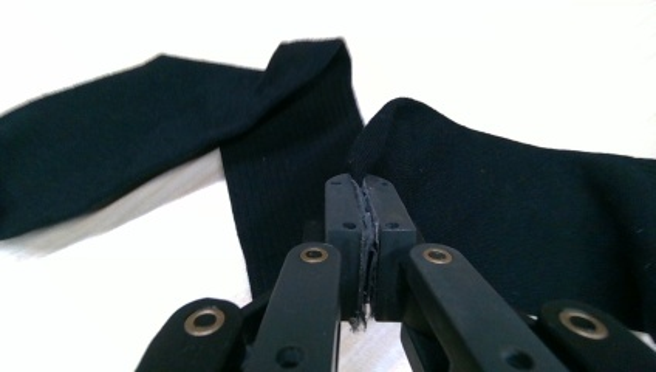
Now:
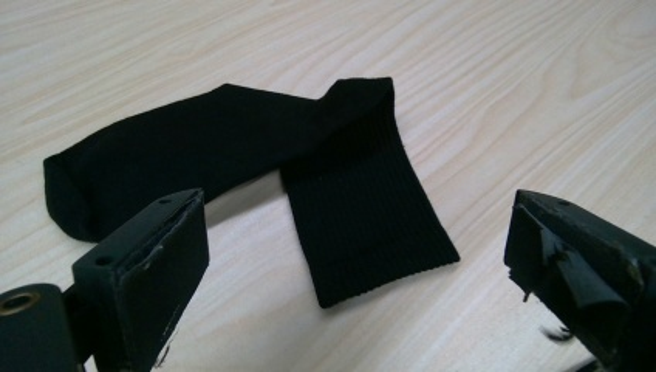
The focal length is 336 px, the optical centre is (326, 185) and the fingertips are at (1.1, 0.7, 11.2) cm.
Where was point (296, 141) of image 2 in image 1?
[236, 116]
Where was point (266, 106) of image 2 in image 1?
[205, 78]
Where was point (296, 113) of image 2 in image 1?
[237, 86]
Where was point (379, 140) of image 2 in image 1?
[335, 113]
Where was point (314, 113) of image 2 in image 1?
[258, 85]
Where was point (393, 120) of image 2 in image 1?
[350, 90]
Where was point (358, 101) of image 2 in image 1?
[301, 67]
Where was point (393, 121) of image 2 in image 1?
[350, 91]
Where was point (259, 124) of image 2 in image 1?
[195, 99]
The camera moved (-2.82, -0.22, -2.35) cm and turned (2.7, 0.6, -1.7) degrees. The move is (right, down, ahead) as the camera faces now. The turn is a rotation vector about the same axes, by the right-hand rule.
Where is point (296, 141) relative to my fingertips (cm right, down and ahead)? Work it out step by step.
Match in image 1: (236, 116)
Lens distortion: small
With the camera's turn undone = (236, 116) rotated by (-2.7, -0.6, 1.7) degrees = (235, 130)
Parallax in x = 235 - 296 = -61 px
Pixels from centre = 235 - 326 = -91 px
Depth = (focal length * move right - pixels from centre * move ahead) / parallax = (336 * (-2.82) - (-91) * (-2.35)) / (-61) = (-947.52 - 213.85) / (-61) = -1161.37 / (-61) = 19.0 cm
Right of the camera = (x - centre x) * depth / focal length = (296 - 326) * 19.0 / 336 = -1.7 cm
Down from the camera = (y - centre y) * depth / focal length = (141 - 185) * 19.0 / 336 = -2.5 cm
From the fingertips = (right, down, depth) - fingertips = (-1.7, -2.5, 19.0) - (1.1, 0.7, 11.2) = (-2.8, -3.2, 7.8) cm
Is that point where the fingertips would close? no
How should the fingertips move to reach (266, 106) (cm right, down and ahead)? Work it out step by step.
Match in image 1: (205, 78)
Lens distortion: small
With the camera's turn undone = (205, 78) rotated by (-2.7, -0.6, 1.7) degrees = (206, 91)
Parallax in x = 206 - 266 = -60 px
Pixels from centre = 206 - 326 = -120 px
Depth = (focal length * move right - pixels from centre * move ahead) / parallax = (336 * (-2.82) - (-120) * (-2.35)) / (-60) = (-947.52 - 282) / (-60) = -1229.52 / (-60) = 20.5 cm
Right of the camera = (x - centre x) * depth / focal length = (266 - 326) * 20.5 / 336 = -3.7 cm
Down from the camera = (y - centre y) * depth / focal length = (106 - 185) * 20.5 / 336 = -4.8 cm
From the fingertips = (right, down, depth) - fingertips = (-3.7, -4.8, 20.5) - (1.1, 0.7, 11.2) = (-4.8, -5.5, 9.3) cm
Is that point where the fingertips would close? no
